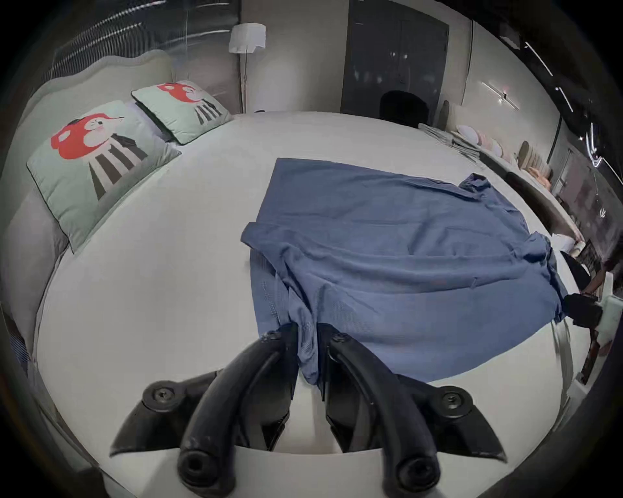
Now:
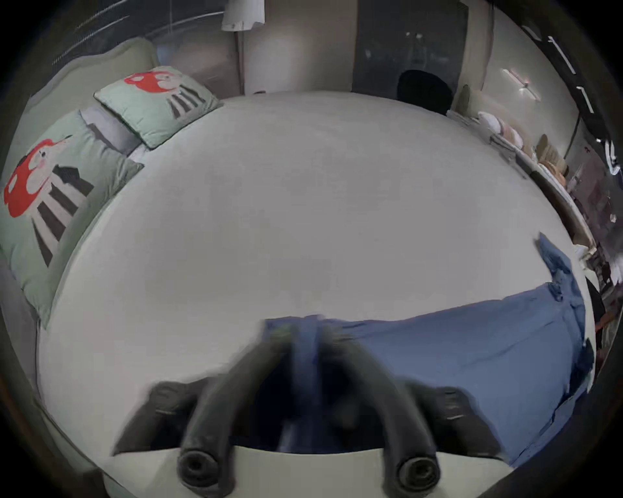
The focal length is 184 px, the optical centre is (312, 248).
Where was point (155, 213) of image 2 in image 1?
[209, 169]
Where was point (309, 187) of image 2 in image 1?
[308, 158]
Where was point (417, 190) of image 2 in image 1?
[372, 161]
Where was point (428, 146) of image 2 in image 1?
[389, 144]
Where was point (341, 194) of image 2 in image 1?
[326, 161]
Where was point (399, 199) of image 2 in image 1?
[359, 164]
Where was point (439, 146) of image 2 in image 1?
[399, 144]
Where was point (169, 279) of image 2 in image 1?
[230, 189]
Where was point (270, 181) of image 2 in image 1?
[286, 156]
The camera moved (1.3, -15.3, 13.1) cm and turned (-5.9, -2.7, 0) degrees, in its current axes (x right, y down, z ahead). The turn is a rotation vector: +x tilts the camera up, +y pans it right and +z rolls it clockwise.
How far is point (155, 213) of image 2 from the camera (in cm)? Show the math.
Same point in image 1: (209, 169)
Lens distortion: too large to triangulate
Depth ≈ 19.3 cm
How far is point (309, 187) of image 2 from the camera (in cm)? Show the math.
Same point in image 1: (308, 158)
Lens distortion: too large to triangulate
Depth ≈ 20.5 cm
